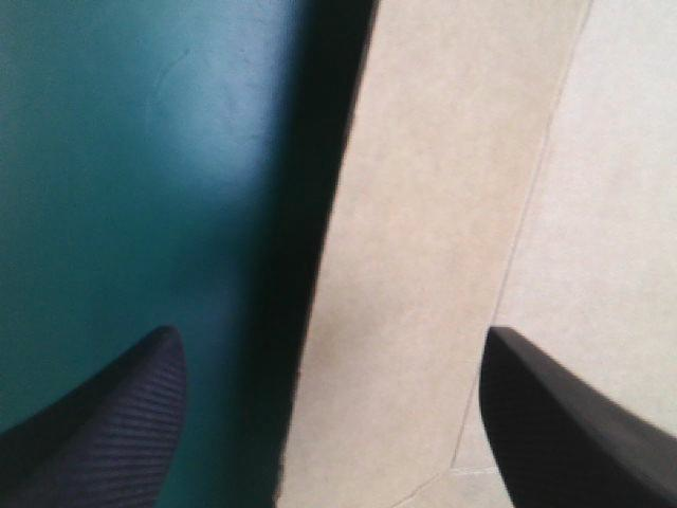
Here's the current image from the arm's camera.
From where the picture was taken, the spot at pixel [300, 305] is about 0.18 meters away.
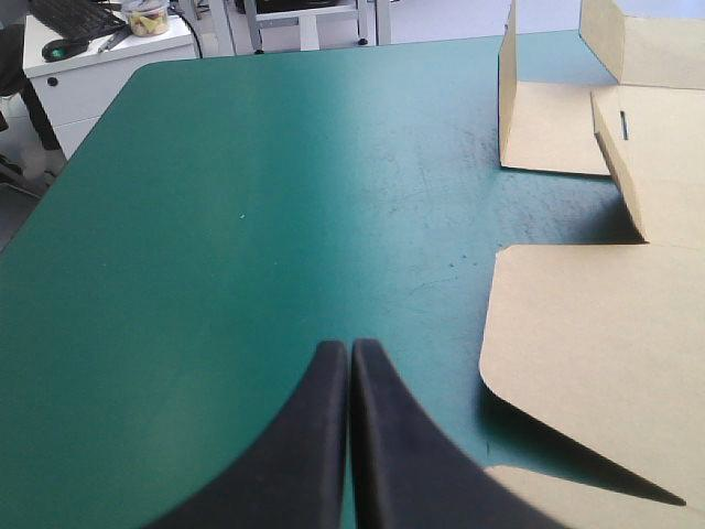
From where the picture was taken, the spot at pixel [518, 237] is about 0.42 meters away.
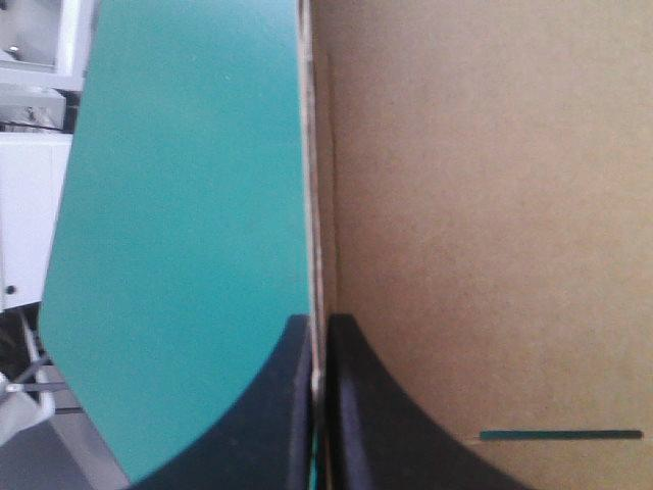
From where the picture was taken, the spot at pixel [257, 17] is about 0.34 meters away.
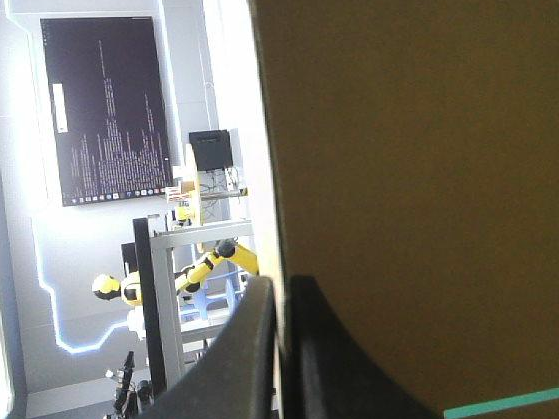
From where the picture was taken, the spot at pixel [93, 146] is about 5.48 meters away.
